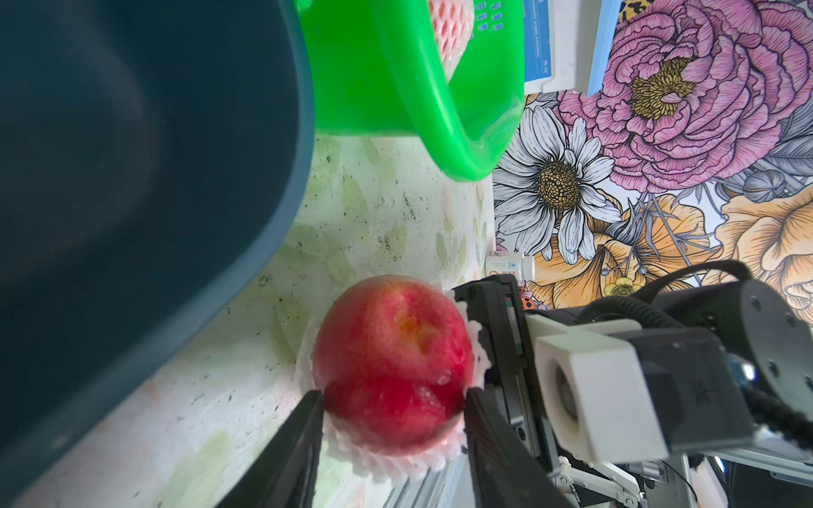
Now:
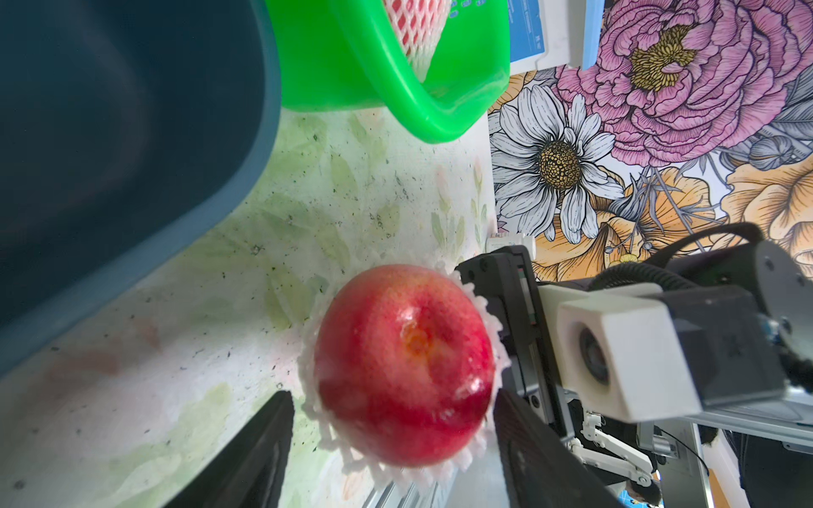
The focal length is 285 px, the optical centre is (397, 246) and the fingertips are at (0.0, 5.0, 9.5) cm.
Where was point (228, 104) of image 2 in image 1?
[254, 141]
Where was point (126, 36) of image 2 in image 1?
[140, 56]
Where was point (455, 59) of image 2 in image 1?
[472, 85]
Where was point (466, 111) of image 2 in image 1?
[494, 144]
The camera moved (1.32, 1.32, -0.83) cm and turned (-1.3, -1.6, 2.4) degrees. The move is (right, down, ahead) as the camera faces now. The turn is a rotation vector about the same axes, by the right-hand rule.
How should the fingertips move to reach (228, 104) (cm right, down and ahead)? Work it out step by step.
In image 1: (254, 141)
Lens distortion: small
Corrected for the turn = (254, 141) rotated by (1.3, 1.6, -2.4) degrees = (258, 141)
Disparity in y = 141 − 104 = 37 px
Pixels from centre = 141 − 246 = -105 px
Depth = (focal length × move down − pixels from centre × move ahead) / disparity = (285 × 1.32 − (-105) × (-0.83)) / 37 = (376.2 − 87.15) / 37 = 289.05 / 37 = 7.8 cm
Right of the camera ≈ -4.6 cm
Down from the camera ≈ -3.6 cm
Offset = (right, down, depth) − fingertips = (-4.6, -3.6, 7.8) − (0.0, 5.0, 9.5) = (-4.6, -8.6, -1.7) cm
Is that point where the fingertips would close? no
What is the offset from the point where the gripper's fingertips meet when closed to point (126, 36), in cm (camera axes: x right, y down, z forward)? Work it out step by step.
In image 1: (140, 56)
Lens distortion: small
Corrected for the turn = (140, 56) rotated by (1.3, 1.6, -2.4) degrees = (143, 62)
Disparity in y = 62 − 36 = 26 px
Pixels from centre = 62 − 246 = -184 px
Depth = (focal length × move down − pixels from centre × move ahead) / disparity = (285 × 1.32 − (-184) × (-0.83)) / 26 = (376.2 − 152.72) / 26 = 223.48 / 26 = 8.6 cm
Right of the camera ≈ -8.2 cm
Down from the camera ≈ -5.9 cm
Offset = (right, down, depth) − fingertips = (-8.2, -5.9, 8.6) − (0.0, 5.0, 9.5) = (-8.2, -10.9, -0.9) cm
Is that point where the fingertips would close? no
